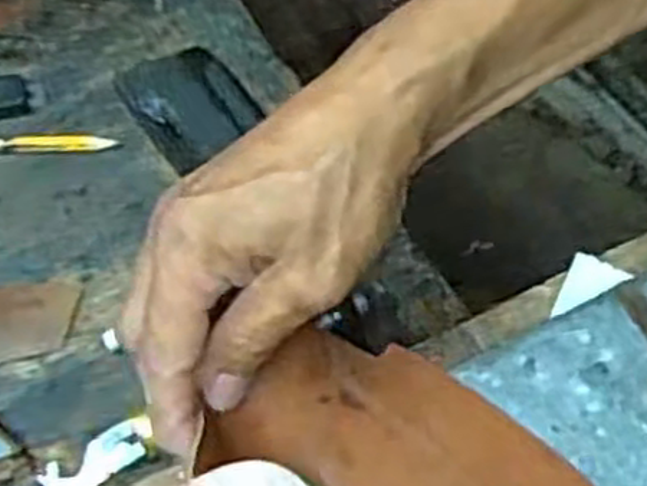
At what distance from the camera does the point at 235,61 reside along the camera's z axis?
1.810 ft

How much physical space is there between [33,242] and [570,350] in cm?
24.7

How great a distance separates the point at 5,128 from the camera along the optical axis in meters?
0.52

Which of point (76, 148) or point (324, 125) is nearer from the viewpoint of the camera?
point (324, 125)

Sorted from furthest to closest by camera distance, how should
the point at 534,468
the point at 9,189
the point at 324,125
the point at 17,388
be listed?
the point at 9,189 → the point at 17,388 → the point at 534,468 → the point at 324,125

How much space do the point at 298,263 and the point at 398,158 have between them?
4.8 centimetres

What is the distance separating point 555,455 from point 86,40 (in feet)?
1.13

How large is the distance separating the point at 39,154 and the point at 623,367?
294 mm

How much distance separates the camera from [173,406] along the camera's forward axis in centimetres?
34.3

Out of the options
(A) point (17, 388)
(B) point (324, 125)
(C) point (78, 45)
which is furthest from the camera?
(C) point (78, 45)

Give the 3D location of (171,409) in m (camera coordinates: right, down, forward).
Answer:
(-0.050, 0.055, 0.343)

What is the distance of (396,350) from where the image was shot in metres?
0.40

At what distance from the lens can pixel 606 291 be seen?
408mm

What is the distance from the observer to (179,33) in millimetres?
563

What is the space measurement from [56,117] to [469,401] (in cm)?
26.2

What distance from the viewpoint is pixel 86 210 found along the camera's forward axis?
491mm

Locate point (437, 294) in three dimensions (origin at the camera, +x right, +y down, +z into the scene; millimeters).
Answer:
(52, 23, 457)

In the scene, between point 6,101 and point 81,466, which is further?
point 6,101

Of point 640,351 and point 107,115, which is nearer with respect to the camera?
point 640,351

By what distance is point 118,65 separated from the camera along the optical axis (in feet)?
1.80

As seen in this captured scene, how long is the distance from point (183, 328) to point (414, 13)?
129 millimetres

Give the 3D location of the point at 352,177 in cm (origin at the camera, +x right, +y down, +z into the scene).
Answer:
(1.0, -2.1, 33.1)

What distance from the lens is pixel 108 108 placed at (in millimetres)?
528
